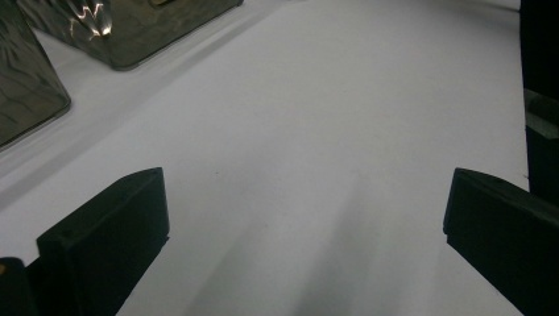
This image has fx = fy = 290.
[INFO] depth reading for pixel (245, 15): 10.6 in
[INFO] depth reading for pixel (236, 194): 5.9 in
[INFO] depth reading for pixel (369, 271): 5.2 in
[INFO] depth reading for pixel (402, 208): 6.2 in
